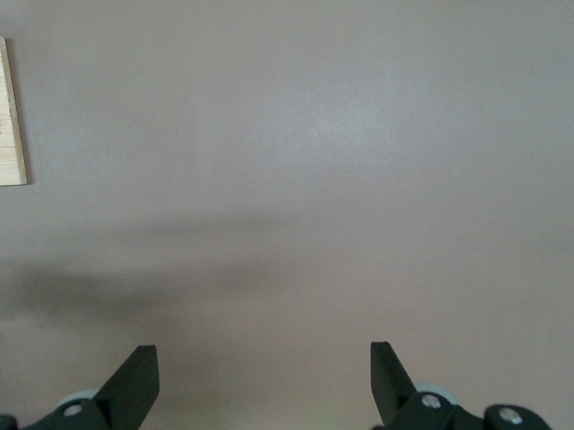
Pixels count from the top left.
(1) Tell me the distance from the viewpoint to point [37, 386]. Give it in meters.
Solution: From the lens, point [37, 386] is about 0.673 m away.
(2) Say the depth of point [406, 366]. Give it in meters.
Solution: The depth of point [406, 366] is 0.670 m.
(3) Along the viewing direction, how far away is point [58, 97]? Give it in meters.
Solution: From the viewpoint of this photo, point [58, 97] is 0.610 m away.
(4) dist point [86, 83] to point [58, 97]? Give it in meters.
Solution: distance from point [86, 83] to point [58, 97] is roughly 0.054 m
(5) What's the depth of point [86, 83] in this frame? Give it in meters.
Solution: The image puts point [86, 83] at a depth of 0.607 m.
(6) What is the depth value of point [383, 293]? Give it in meters.
Solution: Relative to the camera, point [383, 293] sits at a depth of 0.653 m.
